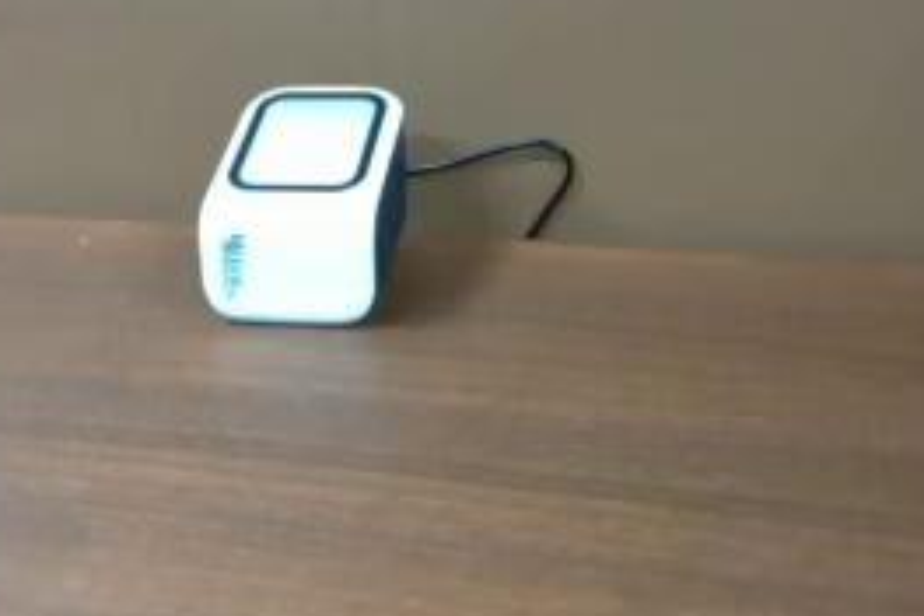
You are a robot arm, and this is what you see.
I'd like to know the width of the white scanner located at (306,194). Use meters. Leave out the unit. 0.10
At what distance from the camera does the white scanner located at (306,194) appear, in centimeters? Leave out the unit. 56
